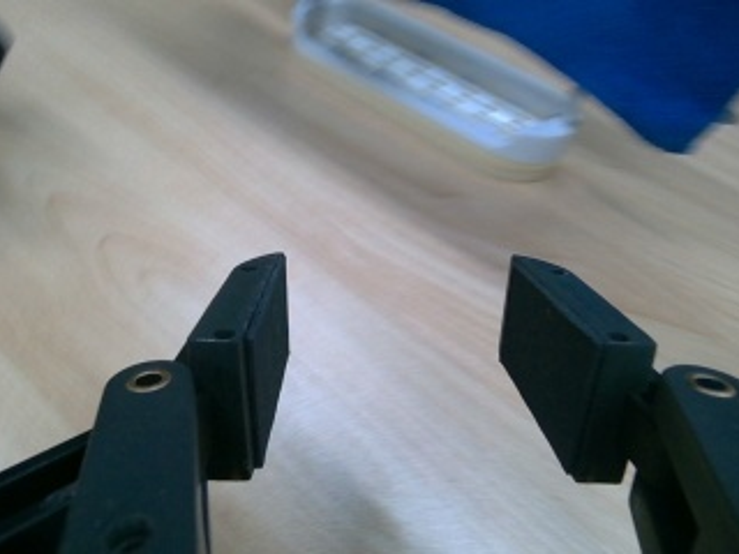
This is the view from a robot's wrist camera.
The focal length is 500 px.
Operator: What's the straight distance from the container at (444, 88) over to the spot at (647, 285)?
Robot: 5.6 inches
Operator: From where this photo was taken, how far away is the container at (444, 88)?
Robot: 10.7 inches
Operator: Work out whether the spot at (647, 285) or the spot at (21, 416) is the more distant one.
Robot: the spot at (647, 285)
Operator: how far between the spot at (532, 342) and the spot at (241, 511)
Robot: 3.3 inches
